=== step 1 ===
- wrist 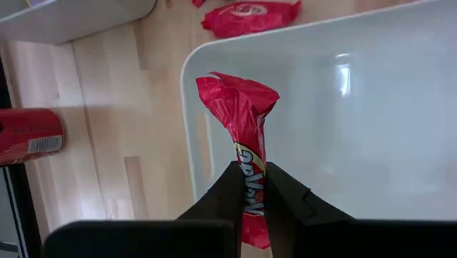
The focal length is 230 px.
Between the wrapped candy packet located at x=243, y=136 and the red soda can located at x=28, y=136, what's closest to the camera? the wrapped candy packet
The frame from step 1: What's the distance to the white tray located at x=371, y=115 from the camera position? ~19.7cm
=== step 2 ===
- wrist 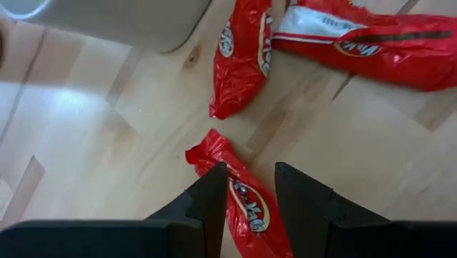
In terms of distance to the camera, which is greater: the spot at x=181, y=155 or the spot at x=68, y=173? the spot at x=68, y=173
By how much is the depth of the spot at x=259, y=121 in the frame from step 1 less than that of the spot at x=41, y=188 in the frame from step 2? 12.4cm
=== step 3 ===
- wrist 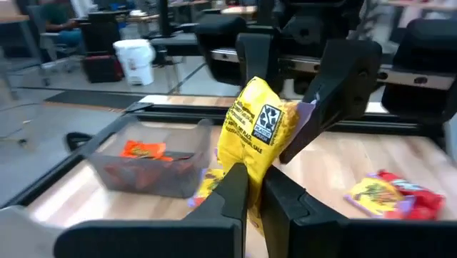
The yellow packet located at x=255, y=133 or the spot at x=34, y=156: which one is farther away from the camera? the spot at x=34, y=156
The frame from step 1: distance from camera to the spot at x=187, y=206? ~26.3cm
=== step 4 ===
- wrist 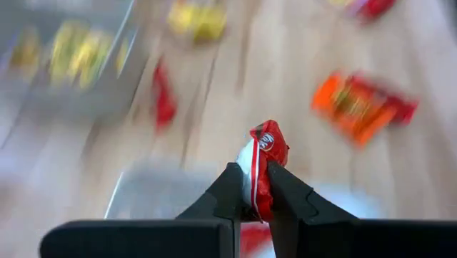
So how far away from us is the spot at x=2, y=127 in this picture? ~27.4cm
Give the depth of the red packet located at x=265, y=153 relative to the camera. ~10.5cm
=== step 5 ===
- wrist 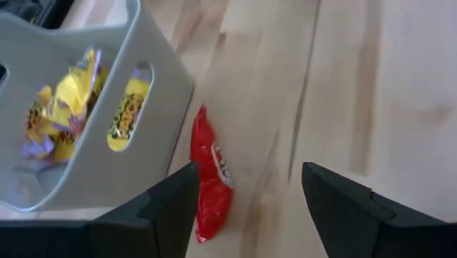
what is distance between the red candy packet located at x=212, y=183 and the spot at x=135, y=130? ~5.7cm
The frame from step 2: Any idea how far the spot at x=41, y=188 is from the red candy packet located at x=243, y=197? ~20.2cm
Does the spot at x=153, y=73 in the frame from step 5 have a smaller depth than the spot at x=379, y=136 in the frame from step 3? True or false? true
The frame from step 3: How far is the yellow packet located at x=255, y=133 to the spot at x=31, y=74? ~548.2cm
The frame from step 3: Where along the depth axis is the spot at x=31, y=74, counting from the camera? ~410.9cm
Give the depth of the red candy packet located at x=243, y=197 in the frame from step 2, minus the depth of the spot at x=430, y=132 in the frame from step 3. -36.5cm
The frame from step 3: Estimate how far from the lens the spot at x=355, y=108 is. ~15.7cm
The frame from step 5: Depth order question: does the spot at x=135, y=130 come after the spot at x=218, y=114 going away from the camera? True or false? false
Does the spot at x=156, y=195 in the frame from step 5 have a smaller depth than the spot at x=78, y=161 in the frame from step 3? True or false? true
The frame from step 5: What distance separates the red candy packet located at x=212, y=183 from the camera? ~14.9cm
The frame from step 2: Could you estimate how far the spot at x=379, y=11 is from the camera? ~11.1cm
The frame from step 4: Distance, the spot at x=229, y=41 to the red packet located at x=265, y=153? ~27.2cm
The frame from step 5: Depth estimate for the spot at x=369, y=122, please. ~14.4cm
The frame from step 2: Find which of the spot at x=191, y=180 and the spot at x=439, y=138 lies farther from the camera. the spot at x=191, y=180
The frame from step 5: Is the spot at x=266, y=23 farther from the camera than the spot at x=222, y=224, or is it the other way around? the spot at x=266, y=23
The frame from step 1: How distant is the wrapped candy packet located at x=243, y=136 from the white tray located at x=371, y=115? ~16.0cm
